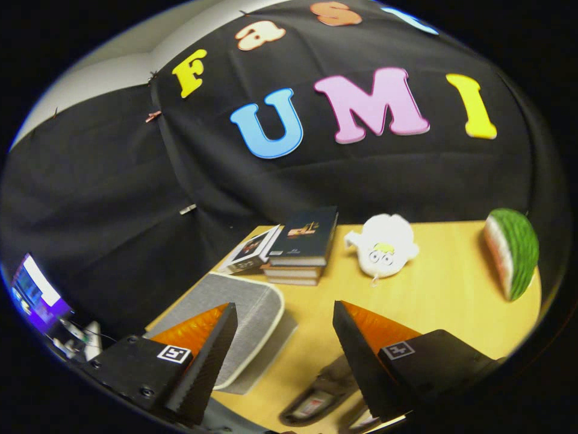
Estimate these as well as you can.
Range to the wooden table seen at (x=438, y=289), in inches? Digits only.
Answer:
13.2
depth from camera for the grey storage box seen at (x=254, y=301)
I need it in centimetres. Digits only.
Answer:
29.8
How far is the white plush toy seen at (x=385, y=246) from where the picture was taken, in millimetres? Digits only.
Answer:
431
